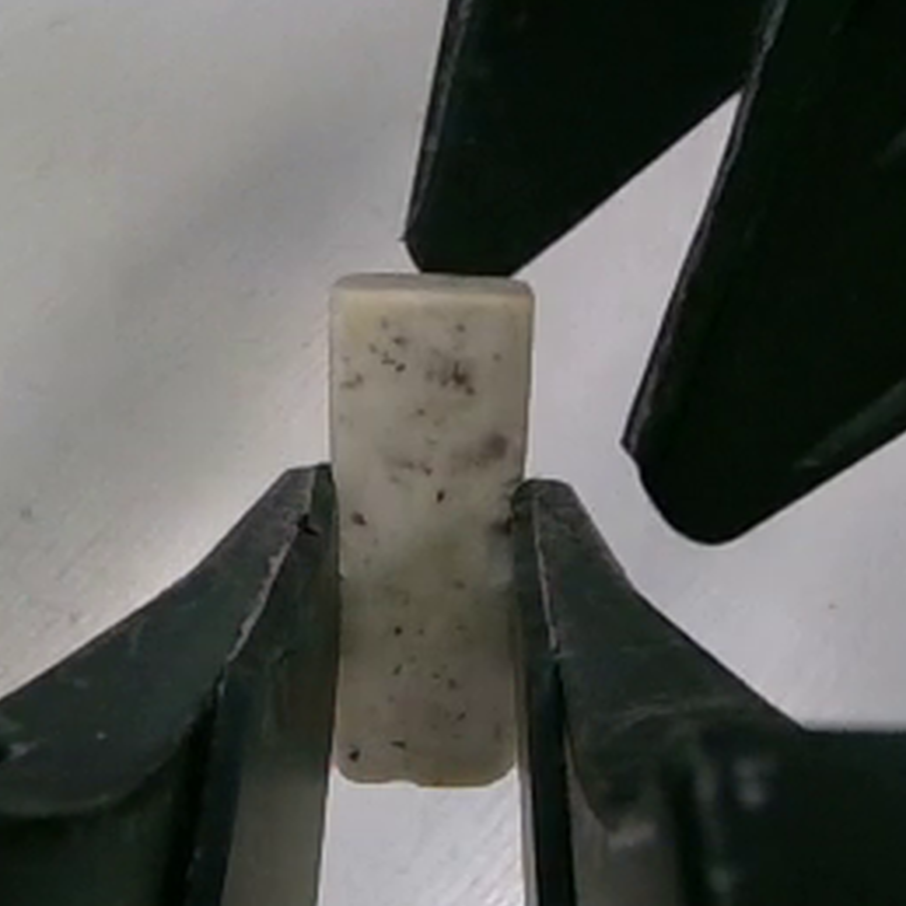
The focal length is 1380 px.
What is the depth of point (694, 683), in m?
0.089
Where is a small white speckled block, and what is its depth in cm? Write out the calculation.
Pixel: (425, 351)
Endpoints: (430, 278), (430, 785)
Size in the image = 785 - 278 = 507 px
Actual size ≈ 5.4 cm
Distance from the camera = focal length * actual size / size in the image = 1380 * 5.4 / 507 = 14.7 cm
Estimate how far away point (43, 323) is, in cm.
32.4
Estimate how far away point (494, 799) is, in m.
0.310
